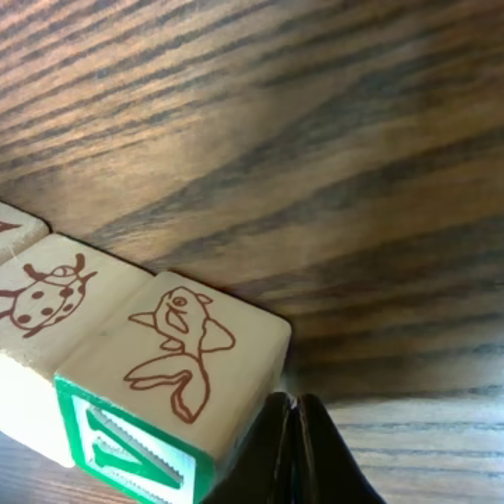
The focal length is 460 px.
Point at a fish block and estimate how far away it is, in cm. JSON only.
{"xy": [167, 382], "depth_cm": 7.4}
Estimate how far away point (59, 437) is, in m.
0.085
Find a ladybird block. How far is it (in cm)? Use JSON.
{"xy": [10, 324], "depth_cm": 8.1}
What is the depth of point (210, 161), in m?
0.078
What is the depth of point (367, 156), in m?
0.068
